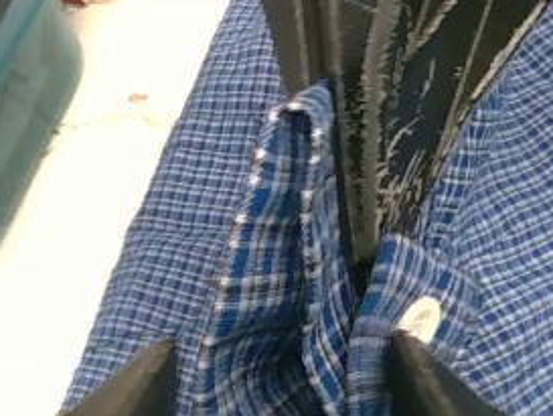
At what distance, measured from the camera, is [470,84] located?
5.39 inches

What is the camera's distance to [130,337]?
0.349 meters

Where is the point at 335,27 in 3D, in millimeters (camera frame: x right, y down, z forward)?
(8, -25, 114)

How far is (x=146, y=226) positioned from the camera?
38.5 cm

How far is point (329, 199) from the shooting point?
0.119m

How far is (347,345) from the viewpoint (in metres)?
0.127

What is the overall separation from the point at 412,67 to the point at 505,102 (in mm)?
246

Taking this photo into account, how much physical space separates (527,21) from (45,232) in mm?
329

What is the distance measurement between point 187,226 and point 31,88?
0.387ft

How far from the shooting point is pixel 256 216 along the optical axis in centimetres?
11.1

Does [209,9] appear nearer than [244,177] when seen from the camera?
No

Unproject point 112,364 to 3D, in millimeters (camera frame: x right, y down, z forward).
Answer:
(-71, 68, 343)

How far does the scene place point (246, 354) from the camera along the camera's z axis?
0.385 feet

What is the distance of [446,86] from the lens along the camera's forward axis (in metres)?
0.133

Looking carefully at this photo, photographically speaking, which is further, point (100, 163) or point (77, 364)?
point (100, 163)

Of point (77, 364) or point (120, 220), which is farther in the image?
point (120, 220)

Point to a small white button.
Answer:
[418,313]

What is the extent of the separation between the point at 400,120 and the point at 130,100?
0.346 metres
